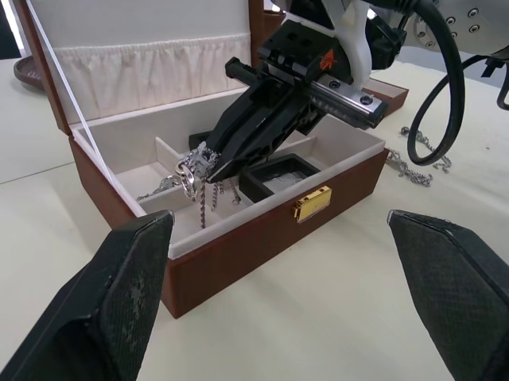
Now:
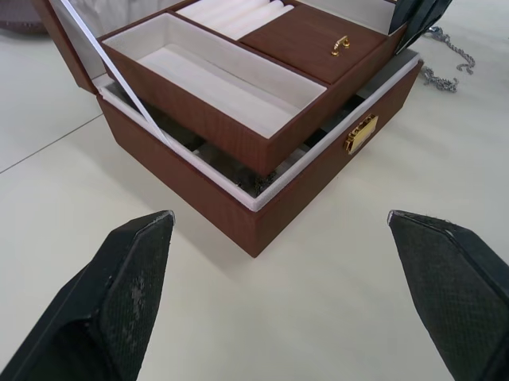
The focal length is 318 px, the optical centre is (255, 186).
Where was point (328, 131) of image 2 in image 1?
[275, 192]
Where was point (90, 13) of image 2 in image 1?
[82, 69]
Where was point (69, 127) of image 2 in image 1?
[45, 167]
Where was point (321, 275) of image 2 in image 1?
[246, 351]
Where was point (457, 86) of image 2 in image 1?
[431, 181]
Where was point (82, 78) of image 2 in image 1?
[60, 121]
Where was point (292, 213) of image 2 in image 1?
[227, 276]
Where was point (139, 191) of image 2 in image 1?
[85, 234]
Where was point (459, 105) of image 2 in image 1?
[431, 198]
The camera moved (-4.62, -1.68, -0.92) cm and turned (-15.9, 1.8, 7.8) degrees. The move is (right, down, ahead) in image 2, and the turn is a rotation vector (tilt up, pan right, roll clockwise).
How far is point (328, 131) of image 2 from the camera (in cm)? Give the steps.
In image 1: (275, 192)
Lens distortion: small
Without the rotation = (275, 192) rotated by (15.9, -1.8, -7.8) degrees = (260, 100)
Parallax in x = 260 - 328 = -68 px
Pixels from centre = 260 - 255 = 5 px
Depth = (focal length × move right - pixels from centre × move ahead) / parallax = (318 × (-4.62) - 5 × (-0.92)) / (-68) = (-1469.16 - (-4.6)) / (-68) = -1464.56 / (-68) = 21.5 cm
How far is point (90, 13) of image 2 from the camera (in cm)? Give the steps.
In image 1: (82, 69)
Lens distortion: small
Without the rotation = (82, 69) rotated by (15.9, -1.8, -7.8) degrees = (18, -18)
Parallax in x = 18 - 90 = -72 px
Pixels from centre = 18 - 255 = -237 px
Depth = (focal length × move right - pixels from centre × move ahead) / parallax = (318 × (-4.62) - (-237) × (-0.92)) / (-72) = (-1469.16 - 218.04) / (-72) = -1687.2 / (-72) = 23.4 cm
